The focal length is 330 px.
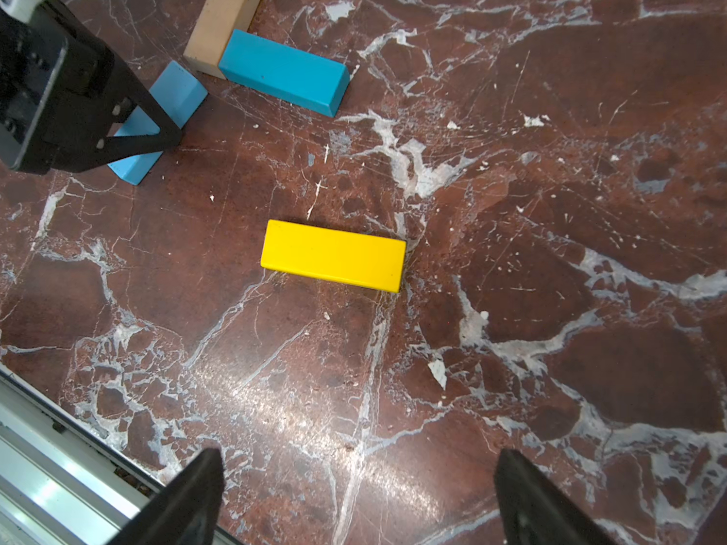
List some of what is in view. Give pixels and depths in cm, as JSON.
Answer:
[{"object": "long yellow block", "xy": [333, 255], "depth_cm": 20.6}]

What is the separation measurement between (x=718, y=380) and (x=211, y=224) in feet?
1.064

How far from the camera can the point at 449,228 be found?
21.3cm

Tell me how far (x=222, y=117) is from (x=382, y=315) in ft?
0.598

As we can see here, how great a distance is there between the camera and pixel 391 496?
0.201 m

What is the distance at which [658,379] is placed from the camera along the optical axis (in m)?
0.188

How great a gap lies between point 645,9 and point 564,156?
0.102 m

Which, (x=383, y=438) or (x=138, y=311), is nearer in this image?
(x=383, y=438)

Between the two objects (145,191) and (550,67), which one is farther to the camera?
(145,191)

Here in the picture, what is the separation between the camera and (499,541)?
7.47 inches

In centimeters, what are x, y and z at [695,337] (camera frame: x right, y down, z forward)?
(18.7, 3.4, 18.7)

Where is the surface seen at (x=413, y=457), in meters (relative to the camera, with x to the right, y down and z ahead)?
(0.030, 0.106, 0.201)

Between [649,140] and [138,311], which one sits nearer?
[649,140]

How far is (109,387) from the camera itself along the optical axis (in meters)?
0.235

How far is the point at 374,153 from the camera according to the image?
22.6 cm

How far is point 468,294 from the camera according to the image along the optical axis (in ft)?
0.679

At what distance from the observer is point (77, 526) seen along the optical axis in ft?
0.740

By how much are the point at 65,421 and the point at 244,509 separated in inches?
5.94
